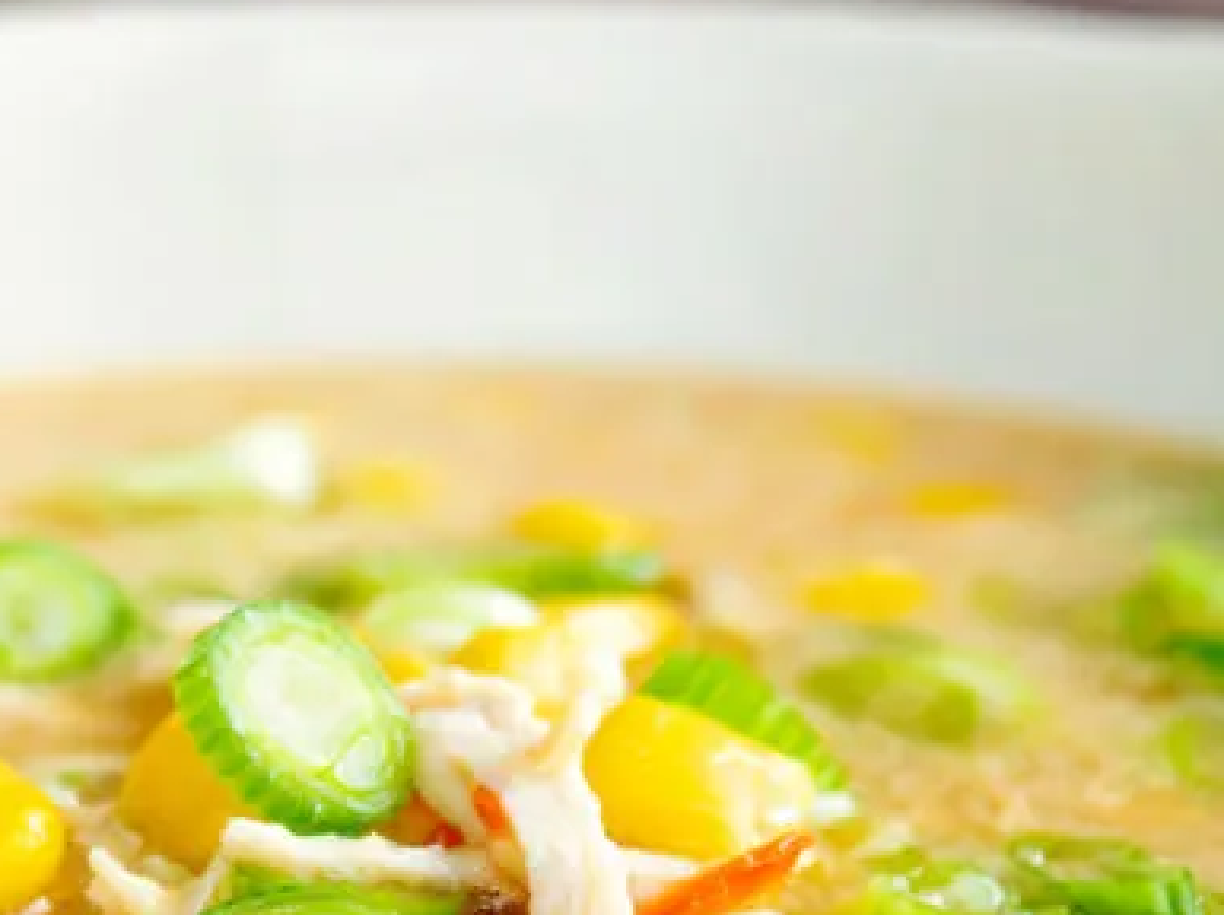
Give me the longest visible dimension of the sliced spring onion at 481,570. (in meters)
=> Approximately 0.02 m.
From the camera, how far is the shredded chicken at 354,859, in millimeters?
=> The shredded chicken at 354,859 sits about 247 mm away.
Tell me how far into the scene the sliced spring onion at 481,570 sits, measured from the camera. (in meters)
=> About 0.31 m from the camera.
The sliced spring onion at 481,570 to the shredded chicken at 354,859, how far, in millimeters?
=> Around 65 mm.
